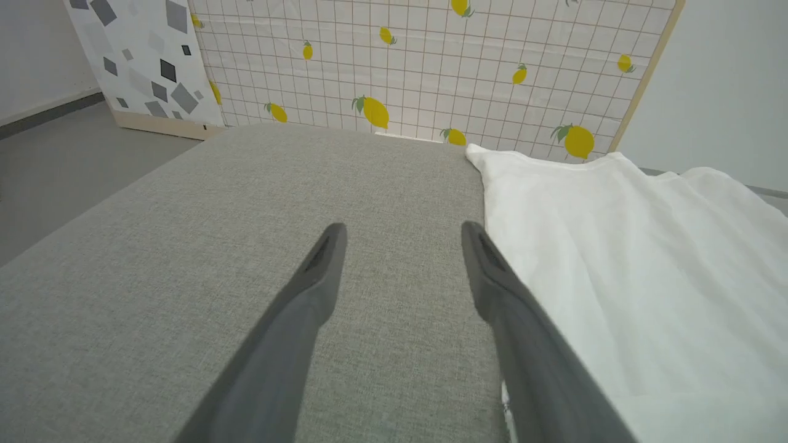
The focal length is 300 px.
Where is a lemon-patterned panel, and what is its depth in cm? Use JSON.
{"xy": [431, 62], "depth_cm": 82.8}
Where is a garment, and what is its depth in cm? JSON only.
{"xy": [646, 276], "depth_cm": 22.6}
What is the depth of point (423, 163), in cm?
36.4
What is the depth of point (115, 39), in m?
1.005
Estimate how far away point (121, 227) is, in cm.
27.0
